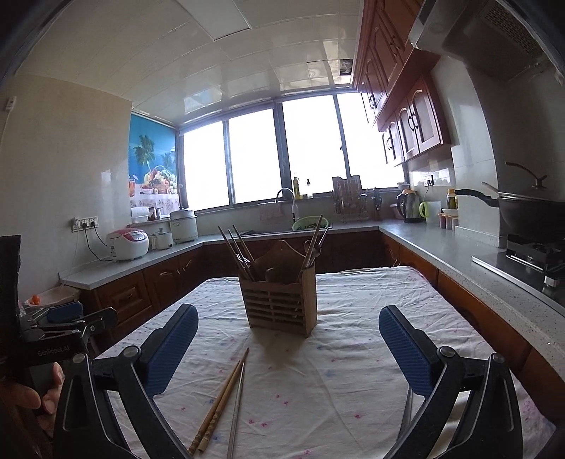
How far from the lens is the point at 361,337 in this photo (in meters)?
0.372

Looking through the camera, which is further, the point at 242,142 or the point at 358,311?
the point at 242,142

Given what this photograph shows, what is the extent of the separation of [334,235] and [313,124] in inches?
54.89

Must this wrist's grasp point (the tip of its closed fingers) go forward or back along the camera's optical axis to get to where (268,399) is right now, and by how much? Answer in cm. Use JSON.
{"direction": "forward", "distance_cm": 11.9}

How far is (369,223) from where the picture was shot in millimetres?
1640

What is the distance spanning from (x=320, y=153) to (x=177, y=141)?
1.856 m

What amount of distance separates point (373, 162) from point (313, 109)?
90.9cm

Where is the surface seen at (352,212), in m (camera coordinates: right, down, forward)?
(0.580, -0.271, 1.870)

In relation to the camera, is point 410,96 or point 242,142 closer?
point 410,96

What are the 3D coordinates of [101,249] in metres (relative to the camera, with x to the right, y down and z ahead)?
(-1.411, 0.050, 1.205)

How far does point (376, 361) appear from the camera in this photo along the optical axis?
0.295 metres

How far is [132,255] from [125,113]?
4.573ft

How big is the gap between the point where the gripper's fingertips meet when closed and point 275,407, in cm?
21.5

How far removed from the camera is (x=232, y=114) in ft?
7.415

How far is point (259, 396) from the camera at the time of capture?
0.840ft

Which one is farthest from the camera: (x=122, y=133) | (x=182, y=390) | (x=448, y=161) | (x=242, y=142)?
(x=242, y=142)

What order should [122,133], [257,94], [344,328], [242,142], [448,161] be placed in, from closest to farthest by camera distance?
[344,328]
[448,161]
[122,133]
[257,94]
[242,142]

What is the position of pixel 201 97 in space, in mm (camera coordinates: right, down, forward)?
(-937, -1573, 1850)

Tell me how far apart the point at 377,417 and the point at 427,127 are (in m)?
1.328

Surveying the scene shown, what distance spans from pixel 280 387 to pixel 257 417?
66mm

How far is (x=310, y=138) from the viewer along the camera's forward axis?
7.199 feet

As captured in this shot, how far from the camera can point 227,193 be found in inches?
96.88

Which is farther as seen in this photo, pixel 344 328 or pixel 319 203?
pixel 319 203

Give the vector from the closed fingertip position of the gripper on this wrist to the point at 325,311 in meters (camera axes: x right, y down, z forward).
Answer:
(0.092, 0.129, 0.371)

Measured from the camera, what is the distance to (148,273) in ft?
3.774

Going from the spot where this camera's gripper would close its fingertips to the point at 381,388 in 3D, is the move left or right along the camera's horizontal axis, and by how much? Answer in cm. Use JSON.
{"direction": "right", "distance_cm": 13.1}

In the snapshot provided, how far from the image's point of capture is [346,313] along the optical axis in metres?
0.475
